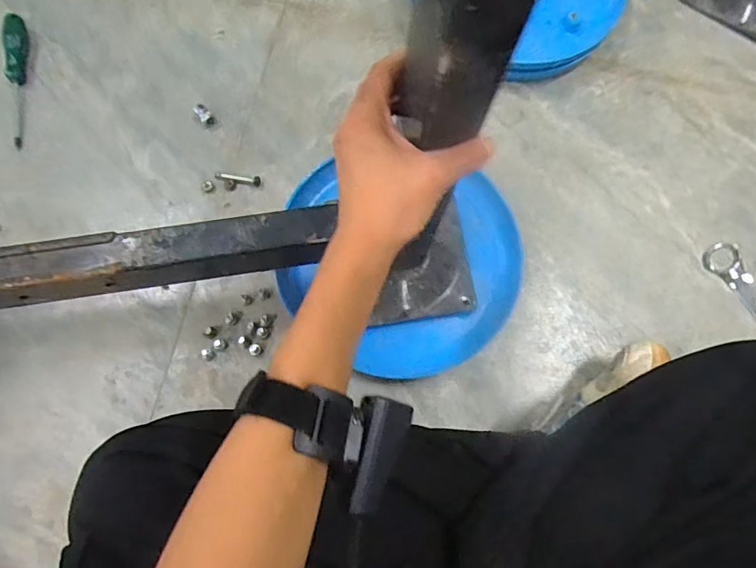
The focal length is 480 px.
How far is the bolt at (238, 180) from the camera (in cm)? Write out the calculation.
Opposite edges: (214, 176), (262, 182)
Physical span across the view ~ 6.3 cm
Apparent span = sqrt((262 - 214)**2 + (182 - 176)**2) = 48 px
Depth = focal length * physical span / apparent span = 480 * 6.3 / 48 = 63.0 cm
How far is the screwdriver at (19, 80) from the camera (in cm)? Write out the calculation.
Opposite edges: (10, 12), (22, 148)
Physical span across the view ~ 18.5 cm
Apparent span = sqrt((22 - 10)**2 + (148 - 12)**2) = 137 px
Depth = focal length * physical span / apparent span = 480 * 18.5 / 137 = 64.8 cm
